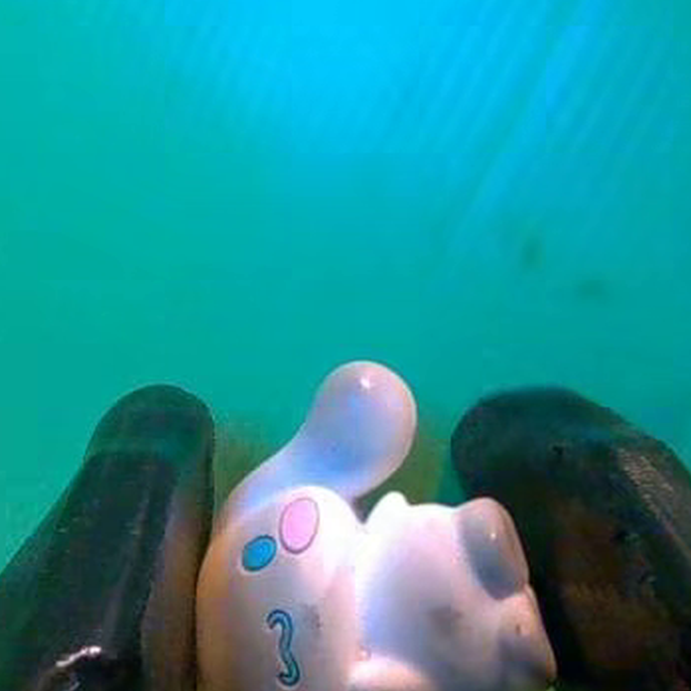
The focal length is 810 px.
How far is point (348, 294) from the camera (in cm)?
11.2
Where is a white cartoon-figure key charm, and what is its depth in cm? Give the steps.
Location: (354, 634)
Edges: (211, 546), (546, 687)
Apparent size = sqrt((546 - 211)^2 + (687 - 546)^2) = 363 px
Actual size ≈ 3.7 cm
Distance from the camera = focal length * actual size / apparent size = 810 * 3.7 / 363 = 8.3 cm
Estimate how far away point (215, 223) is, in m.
0.115
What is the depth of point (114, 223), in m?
0.119
